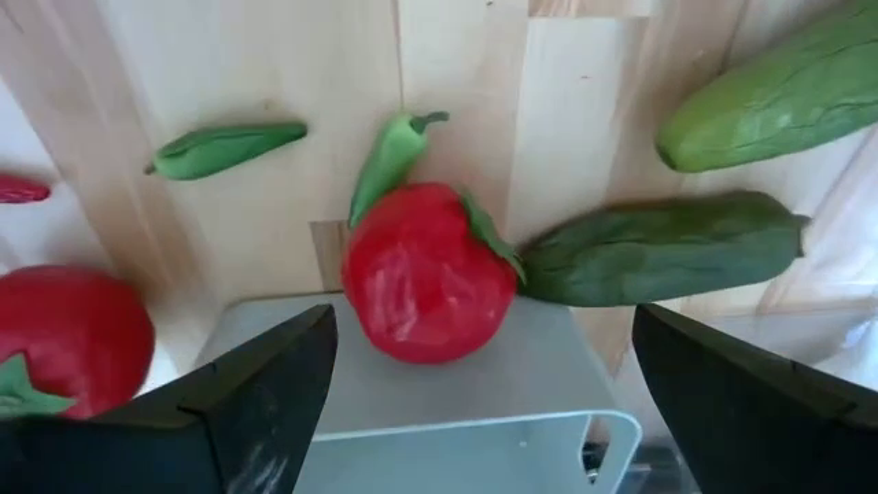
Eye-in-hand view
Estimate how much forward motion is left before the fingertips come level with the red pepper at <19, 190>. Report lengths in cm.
Along the tool axis, the red pepper at <19, 190> sits beyond the tool tip by 6.7 centimeters.
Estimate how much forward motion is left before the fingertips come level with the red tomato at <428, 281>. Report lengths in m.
Looking down the gripper's axis, the fingertips are behind the red tomato at <428, 281> by 0.036 meters.
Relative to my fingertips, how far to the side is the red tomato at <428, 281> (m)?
The lateral offset of the red tomato at <428, 281> from the gripper fingertips is 0.016 meters to the left.
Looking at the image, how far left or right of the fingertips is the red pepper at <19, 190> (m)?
The lateral move that lines the hand up with the red pepper at <19, 190> is 0.171 meters to the left.
